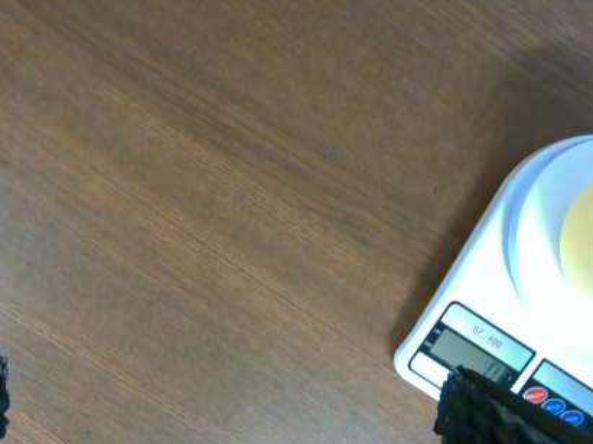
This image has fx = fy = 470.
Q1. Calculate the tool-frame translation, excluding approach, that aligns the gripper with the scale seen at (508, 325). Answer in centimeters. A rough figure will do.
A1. 18 cm right, then 12 cm down

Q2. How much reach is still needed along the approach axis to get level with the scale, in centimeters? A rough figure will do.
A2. 18 cm

